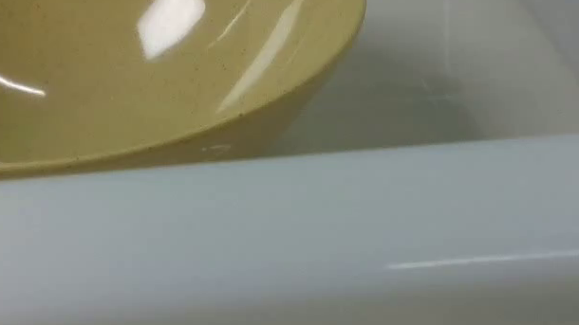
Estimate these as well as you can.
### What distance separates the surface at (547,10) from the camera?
46.0cm

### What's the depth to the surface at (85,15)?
40.1cm

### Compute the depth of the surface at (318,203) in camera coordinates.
13.0cm

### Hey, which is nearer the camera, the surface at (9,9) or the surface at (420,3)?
the surface at (9,9)

